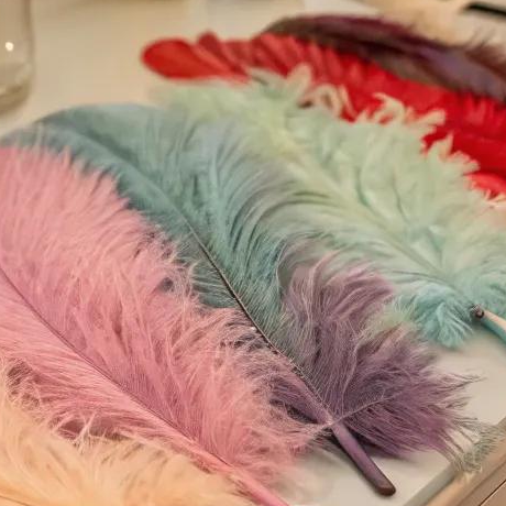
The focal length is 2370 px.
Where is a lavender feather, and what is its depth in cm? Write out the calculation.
Position in the image: (262, 271)
Opposite edges: (99, 106), (437, 447)
Size in pixels = √((437 - 99)² + (447 - 106)²) = 480 px
Actual size ≈ 20.7 cm
Depth = focal length · actual size / size in pixels = 2370 · 20.7 / 480 = 102.2 cm
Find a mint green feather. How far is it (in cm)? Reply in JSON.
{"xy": [382, 204], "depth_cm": 107.5}
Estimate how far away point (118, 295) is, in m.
0.987
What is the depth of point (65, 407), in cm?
92.9
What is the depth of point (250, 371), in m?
0.952
